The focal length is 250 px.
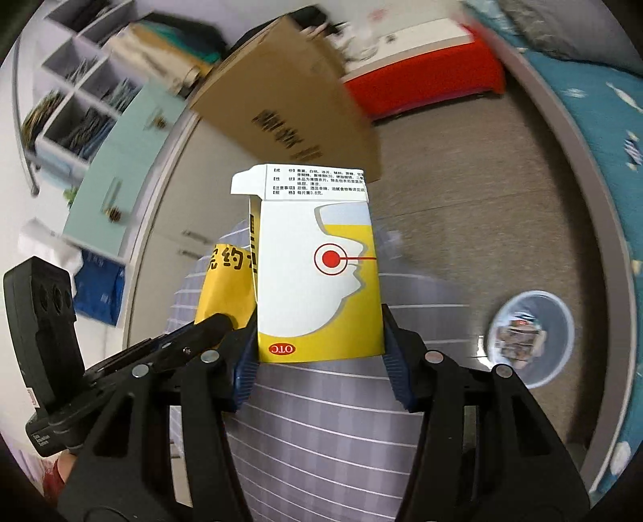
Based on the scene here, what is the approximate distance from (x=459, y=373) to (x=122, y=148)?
1.056 m

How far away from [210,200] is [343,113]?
62.7 centimetres

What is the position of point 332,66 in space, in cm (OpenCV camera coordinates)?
(4.1, -80.7, 88.8)

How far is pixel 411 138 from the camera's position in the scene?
1.123m

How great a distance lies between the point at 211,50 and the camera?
0.760 m

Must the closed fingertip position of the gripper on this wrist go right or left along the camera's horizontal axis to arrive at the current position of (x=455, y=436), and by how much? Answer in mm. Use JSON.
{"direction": "right", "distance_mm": 32}

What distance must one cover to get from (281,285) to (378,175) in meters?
1.156

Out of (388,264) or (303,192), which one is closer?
(303,192)

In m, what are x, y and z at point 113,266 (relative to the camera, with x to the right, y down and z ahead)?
(-0.775, 0.069, 0.668)

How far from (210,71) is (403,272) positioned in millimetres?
1173

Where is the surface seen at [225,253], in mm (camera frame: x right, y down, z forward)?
(-68, 4, 164)

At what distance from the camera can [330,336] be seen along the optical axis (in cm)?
9.5

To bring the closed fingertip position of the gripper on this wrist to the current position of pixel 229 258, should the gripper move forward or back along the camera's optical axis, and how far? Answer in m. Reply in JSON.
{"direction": "forward", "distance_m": 0.034}

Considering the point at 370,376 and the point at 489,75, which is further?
the point at 489,75

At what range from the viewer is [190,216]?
0.802 metres

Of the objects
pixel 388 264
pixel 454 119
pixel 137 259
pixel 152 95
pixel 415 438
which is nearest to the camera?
pixel 415 438

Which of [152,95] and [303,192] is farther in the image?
[152,95]

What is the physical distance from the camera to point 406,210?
1022 mm

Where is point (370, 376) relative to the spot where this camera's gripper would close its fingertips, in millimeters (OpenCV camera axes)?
(43, 83, 76)

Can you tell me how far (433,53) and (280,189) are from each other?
1182mm

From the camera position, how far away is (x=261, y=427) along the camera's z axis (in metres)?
0.249

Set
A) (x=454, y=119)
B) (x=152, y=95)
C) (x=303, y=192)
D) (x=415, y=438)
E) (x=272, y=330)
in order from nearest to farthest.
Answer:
(x=272, y=330)
(x=303, y=192)
(x=415, y=438)
(x=152, y=95)
(x=454, y=119)

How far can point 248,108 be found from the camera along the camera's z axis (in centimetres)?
78.5

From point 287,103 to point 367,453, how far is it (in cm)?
95.4

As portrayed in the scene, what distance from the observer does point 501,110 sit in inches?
33.71

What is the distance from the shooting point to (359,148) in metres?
1.003

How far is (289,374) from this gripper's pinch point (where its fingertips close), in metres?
0.172
